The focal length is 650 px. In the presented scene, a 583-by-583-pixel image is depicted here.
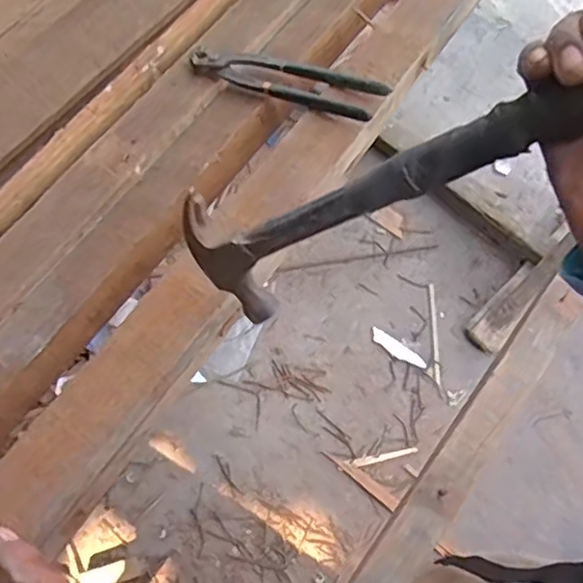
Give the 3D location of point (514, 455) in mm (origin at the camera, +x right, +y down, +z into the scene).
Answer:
(478, 352, 1388)

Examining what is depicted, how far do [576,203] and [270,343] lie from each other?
1.154m

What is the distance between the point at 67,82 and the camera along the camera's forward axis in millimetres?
619

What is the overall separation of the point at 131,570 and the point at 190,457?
0.765ft

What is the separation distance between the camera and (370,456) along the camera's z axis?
1.344 metres

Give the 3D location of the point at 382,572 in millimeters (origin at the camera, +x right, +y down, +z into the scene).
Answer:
(72, 222, 510)

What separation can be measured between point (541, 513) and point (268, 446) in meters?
0.575

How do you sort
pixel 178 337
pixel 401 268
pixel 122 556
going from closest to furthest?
pixel 178 337, pixel 122 556, pixel 401 268

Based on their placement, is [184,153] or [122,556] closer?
[184,153]

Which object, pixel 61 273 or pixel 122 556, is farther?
pixel 122 556

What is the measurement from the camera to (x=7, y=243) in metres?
0.634

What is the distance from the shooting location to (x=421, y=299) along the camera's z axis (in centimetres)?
151.1

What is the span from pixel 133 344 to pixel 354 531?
0.889m

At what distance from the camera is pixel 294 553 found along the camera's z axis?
126.2 centimetres

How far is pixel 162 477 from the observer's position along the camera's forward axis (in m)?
1.309

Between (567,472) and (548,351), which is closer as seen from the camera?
(548,351)

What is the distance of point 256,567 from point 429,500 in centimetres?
81.4

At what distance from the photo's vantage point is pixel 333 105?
0.641 metres

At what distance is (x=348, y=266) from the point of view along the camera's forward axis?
1.539 metres

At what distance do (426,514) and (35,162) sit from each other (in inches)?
19.75

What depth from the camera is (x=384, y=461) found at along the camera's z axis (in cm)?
133.9

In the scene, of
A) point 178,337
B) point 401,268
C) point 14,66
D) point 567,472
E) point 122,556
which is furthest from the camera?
point 401,268

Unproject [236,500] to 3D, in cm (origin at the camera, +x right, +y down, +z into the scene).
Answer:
(-11.0, 41.8, 129.7)
